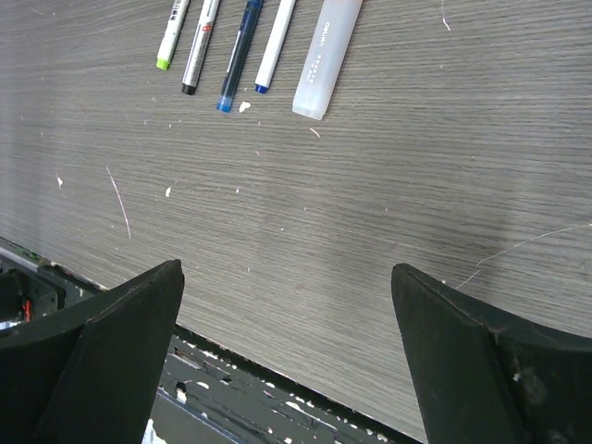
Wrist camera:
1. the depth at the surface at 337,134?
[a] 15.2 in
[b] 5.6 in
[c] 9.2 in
[c] 9.2 in
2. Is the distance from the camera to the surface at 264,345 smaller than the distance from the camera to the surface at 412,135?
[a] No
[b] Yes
[a] No
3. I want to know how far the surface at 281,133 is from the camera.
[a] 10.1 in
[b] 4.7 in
[a] 10.1 in
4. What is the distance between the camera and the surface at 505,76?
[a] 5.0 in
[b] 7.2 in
[b] 7.2 in
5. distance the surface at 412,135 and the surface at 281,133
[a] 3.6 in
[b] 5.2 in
[a] 3.6 in
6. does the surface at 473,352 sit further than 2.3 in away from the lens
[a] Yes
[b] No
[a] Yes
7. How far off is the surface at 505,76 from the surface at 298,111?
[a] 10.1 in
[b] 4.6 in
[b] 4.6 in
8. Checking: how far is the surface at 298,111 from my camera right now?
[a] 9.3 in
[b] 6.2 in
[a] 9.3 in
